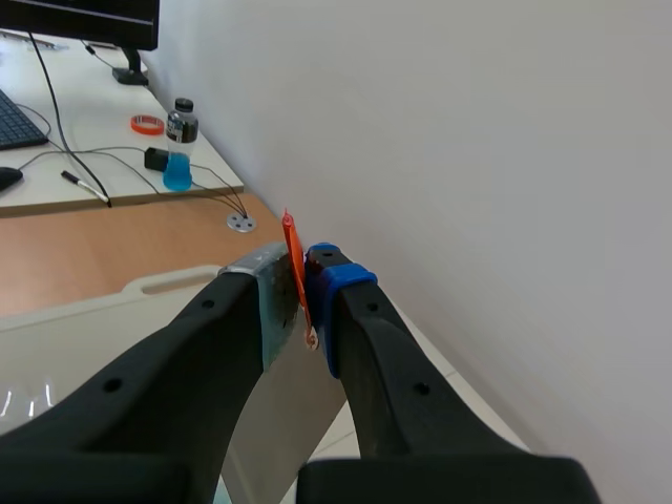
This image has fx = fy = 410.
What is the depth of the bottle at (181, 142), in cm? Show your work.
Actual size ≈ 22.1 cm
Edge pixels: (178, 190), (184, 98)
Size in pixels = √((184 − 178)² + (190 − 98)²) = 92 px
Distance from the camera = focal length × actual size / size in pixels = 410 × 22.1 / 92 = 98.5 cm
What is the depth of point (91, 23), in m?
1.104
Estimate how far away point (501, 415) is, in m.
0.666
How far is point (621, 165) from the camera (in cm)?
48.7
